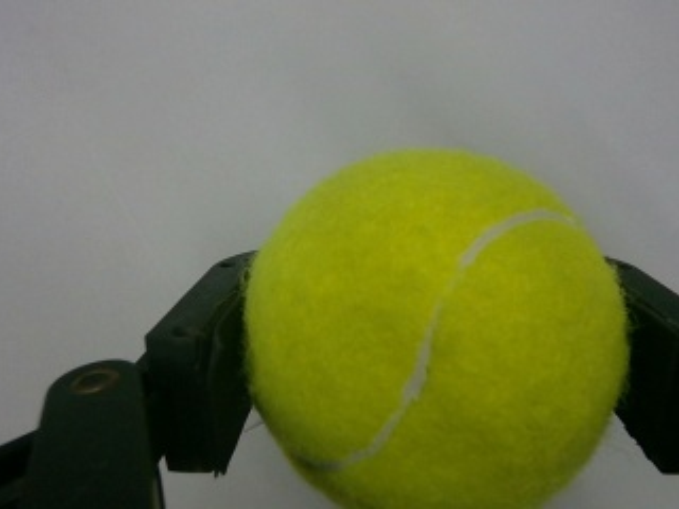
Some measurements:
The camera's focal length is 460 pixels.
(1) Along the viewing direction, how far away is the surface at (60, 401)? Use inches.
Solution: 2.5 inches.
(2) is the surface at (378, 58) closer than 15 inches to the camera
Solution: Yes.
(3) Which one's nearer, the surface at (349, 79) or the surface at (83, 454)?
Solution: The surface at (83, 454).
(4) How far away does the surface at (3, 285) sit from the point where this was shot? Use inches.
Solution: 5.8 inches.
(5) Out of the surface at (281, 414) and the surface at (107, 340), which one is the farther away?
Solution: The surface at (107, 340).
